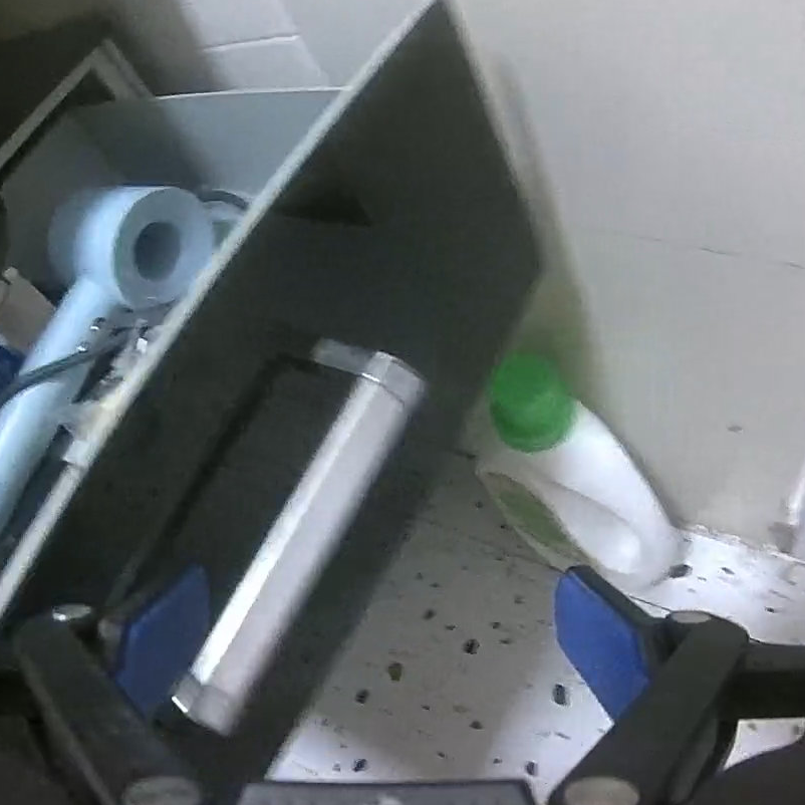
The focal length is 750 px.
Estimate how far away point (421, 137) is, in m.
0.292
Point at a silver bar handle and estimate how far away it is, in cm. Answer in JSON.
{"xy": [307, 533], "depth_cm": 24.4}
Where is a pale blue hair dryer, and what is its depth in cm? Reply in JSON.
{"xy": [128, 248], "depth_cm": 40.0}
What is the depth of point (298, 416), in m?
0.267
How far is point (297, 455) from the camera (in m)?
0.259
